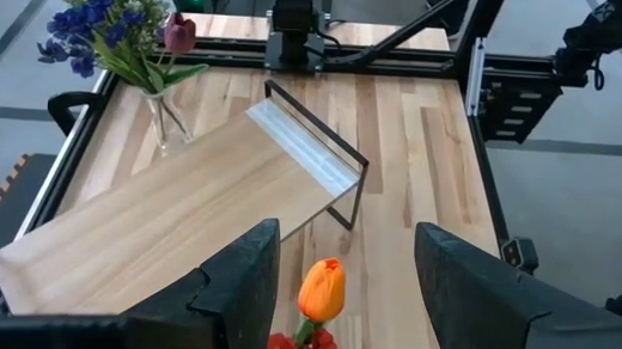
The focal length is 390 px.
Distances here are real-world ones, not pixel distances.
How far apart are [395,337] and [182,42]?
473mm

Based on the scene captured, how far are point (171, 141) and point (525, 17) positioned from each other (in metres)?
2.599

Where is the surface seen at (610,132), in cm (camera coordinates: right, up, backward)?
(155.1, 21.9, -195.1)

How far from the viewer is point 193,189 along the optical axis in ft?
1.620

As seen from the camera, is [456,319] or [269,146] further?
[269,146]

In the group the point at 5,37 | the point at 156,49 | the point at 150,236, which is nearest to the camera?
the point at 150,236

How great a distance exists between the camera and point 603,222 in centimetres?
163.9

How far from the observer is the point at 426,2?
2.527 meters

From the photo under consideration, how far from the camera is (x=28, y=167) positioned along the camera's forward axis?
165.1 centimetres

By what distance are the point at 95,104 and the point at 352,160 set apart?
1.730 feet

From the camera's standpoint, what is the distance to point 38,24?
87.92 inches

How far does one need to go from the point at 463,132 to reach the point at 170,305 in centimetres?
78.2

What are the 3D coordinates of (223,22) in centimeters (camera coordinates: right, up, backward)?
(-21.0, 36.5, -92.6)

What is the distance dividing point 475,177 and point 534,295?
68.9cm

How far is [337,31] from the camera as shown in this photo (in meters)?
0.924

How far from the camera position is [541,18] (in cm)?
248.1

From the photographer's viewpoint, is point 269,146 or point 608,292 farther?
point 608,292

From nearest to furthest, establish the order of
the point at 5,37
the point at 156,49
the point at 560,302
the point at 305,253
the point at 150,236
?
the point at 560,302
the point at 150,236
the point at 305,253
the point at 156,49
the point at 5,37

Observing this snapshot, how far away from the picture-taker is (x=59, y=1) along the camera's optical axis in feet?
7.781

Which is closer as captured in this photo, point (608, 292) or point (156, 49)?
point (156, 49)

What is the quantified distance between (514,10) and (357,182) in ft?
8.649

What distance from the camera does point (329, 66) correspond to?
834 mm

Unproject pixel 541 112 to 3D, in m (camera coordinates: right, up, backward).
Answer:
(0.546, 0.146, -0.901)
